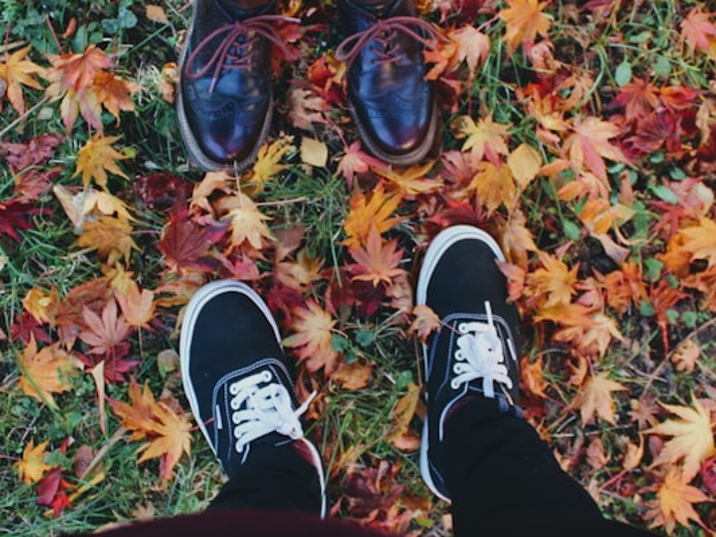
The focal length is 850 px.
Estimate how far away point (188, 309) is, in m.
0.838
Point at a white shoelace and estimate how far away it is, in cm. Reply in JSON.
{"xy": [481, 356], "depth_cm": 80.9}
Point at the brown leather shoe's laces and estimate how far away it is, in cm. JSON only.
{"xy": [239, 46], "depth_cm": 81.4}
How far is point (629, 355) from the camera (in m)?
0.841
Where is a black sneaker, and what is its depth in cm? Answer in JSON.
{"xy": [465, 337], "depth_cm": 82.0}
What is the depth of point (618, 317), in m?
0.846
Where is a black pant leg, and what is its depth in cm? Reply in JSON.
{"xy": [273, 482], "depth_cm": 75.8}
